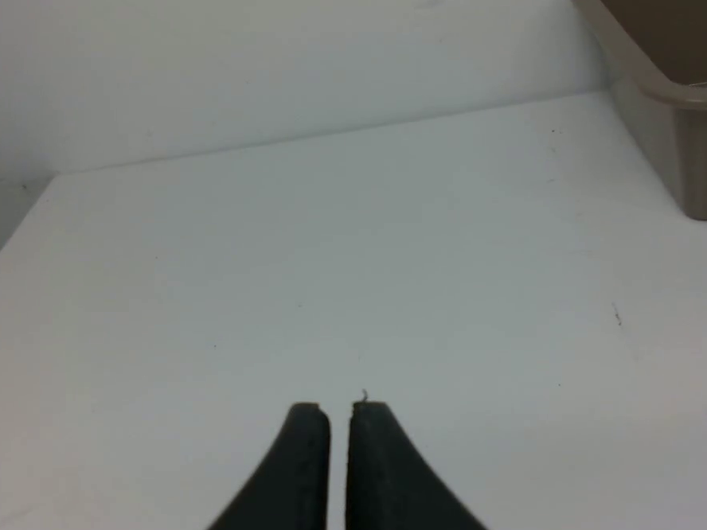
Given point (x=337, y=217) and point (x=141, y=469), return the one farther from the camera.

point (x=337, y=217)

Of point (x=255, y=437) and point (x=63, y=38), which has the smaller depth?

point (x=255, y=437)

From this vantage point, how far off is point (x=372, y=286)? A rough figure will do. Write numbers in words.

forty-one centimetres

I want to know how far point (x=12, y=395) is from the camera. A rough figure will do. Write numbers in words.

thirty-seven centimetres

